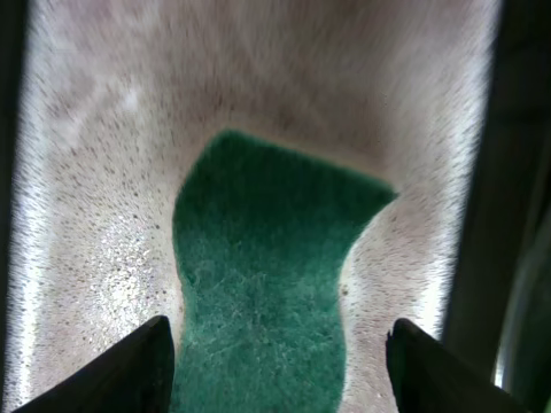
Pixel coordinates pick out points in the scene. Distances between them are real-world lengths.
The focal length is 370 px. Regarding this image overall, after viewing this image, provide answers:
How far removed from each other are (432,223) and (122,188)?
125 mm

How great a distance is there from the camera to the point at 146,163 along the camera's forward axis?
144 mm

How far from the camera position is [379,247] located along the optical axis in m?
0.154

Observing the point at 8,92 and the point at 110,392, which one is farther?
the point at 8,92

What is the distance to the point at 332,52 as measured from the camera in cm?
14.2

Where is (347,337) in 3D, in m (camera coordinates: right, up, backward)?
(0.031, -0.056, -0.158)

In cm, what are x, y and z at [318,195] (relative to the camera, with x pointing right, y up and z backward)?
(1.5, 0.4, -12.9)

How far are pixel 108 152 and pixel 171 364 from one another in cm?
8.4

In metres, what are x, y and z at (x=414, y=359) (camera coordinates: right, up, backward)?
(0.029, -0.032, -0.077)

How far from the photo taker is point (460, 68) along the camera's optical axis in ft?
0.477

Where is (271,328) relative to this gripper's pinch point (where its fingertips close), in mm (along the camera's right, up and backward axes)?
(-2, -10, -39)

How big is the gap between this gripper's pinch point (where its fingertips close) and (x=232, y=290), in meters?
0.040

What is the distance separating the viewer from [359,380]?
0.161m

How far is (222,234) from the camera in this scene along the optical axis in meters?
0.130

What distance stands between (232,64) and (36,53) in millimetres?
72

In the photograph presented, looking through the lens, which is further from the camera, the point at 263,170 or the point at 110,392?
the point at 263,170

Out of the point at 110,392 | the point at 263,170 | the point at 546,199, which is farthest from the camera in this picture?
the point at 546,199

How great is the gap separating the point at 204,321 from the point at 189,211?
40 millimetres

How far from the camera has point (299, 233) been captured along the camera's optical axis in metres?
0.131

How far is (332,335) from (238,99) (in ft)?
0.317

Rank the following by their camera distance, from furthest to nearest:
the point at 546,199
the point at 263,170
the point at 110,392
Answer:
the point at 546,199 → the point at 263,170 → the point at 110,392

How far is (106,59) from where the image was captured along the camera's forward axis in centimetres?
13.8

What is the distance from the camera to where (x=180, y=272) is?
0.134 meters

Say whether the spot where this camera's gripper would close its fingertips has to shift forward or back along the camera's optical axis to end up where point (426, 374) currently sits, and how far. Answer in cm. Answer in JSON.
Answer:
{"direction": "back", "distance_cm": 2.4}

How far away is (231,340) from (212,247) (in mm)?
35

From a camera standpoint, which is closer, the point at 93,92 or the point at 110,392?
the point at 110,392

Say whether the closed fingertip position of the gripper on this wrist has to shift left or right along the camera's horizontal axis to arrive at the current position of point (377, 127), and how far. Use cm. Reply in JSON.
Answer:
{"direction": "right", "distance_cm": 4.0}
